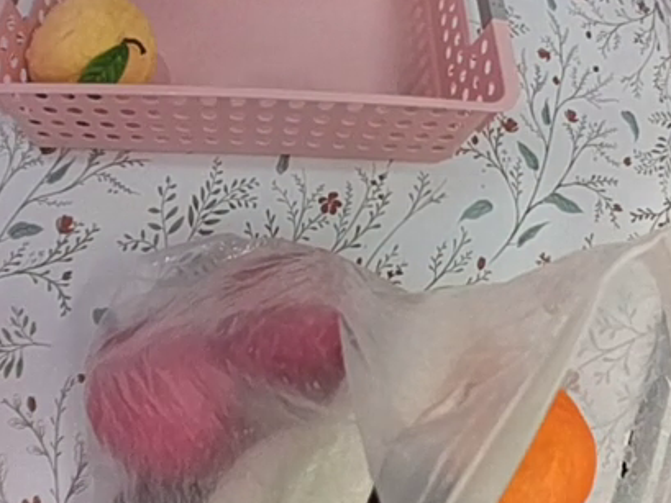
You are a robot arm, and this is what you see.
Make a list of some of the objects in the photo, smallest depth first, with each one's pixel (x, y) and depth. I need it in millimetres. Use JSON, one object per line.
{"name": "red fruit", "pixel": [163, 407], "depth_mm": 195}
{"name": "red fruit", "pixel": [297, 348], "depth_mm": 206}

